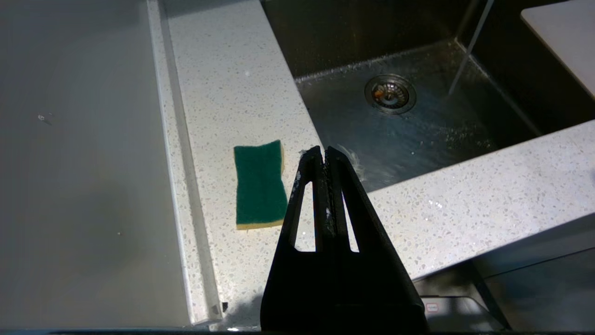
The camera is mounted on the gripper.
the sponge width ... 0.053 metres
